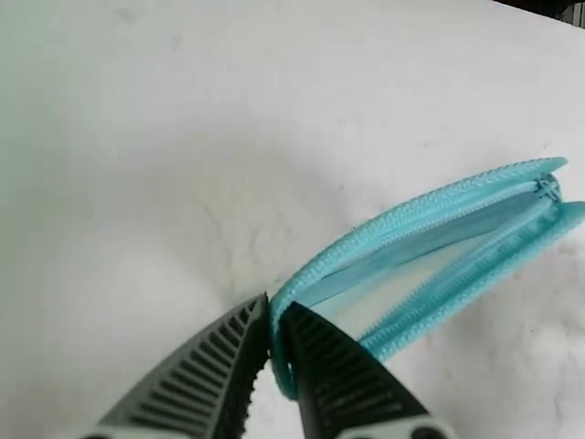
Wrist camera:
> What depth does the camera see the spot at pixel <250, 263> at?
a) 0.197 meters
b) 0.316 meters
b)
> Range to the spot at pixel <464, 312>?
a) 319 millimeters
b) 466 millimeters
a)
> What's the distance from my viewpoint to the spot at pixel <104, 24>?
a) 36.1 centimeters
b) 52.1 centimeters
a)
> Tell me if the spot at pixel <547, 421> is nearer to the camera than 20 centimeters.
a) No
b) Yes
a)
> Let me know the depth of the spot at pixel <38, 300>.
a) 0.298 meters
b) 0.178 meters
a)
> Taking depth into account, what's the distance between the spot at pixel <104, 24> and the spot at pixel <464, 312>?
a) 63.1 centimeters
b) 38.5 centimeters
b)
